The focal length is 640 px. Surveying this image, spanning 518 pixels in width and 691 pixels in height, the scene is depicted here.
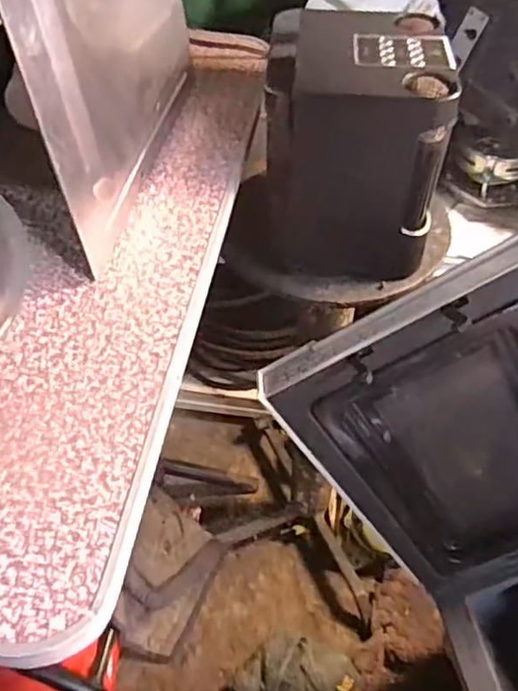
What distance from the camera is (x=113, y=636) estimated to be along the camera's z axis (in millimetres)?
792

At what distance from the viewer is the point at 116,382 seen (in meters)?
0.345

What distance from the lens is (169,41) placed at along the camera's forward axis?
498 millimetres

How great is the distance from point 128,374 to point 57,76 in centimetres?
15.5

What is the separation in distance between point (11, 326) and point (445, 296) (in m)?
0.291

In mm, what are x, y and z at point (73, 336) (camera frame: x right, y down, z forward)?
(-105, -4, 366)

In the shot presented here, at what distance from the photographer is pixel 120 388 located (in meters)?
0.342

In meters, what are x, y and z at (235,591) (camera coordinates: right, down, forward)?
(-0.035, 0.370, 0.935)

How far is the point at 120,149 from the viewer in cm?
40.5

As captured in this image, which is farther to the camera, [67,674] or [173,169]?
[67,674]

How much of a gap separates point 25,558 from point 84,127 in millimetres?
229

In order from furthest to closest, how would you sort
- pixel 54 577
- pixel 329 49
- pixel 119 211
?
pixel 329 49 → pixel 119 211 → pixel 54 577

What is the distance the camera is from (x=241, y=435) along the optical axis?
44.22 inches

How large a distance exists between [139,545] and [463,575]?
0.397 m

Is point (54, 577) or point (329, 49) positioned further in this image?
point (329, 49)

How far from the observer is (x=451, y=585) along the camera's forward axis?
671mm

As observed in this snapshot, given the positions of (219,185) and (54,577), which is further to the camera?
(219,185)

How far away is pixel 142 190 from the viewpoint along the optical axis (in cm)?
46.2

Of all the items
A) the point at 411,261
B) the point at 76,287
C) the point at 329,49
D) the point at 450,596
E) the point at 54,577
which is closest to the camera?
the point at 54,577

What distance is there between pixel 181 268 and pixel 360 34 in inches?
9.90

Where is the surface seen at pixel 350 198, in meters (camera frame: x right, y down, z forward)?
(0.072, -0.113, 0.502)

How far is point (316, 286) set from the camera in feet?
1.780

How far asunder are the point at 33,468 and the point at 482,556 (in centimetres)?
52.4
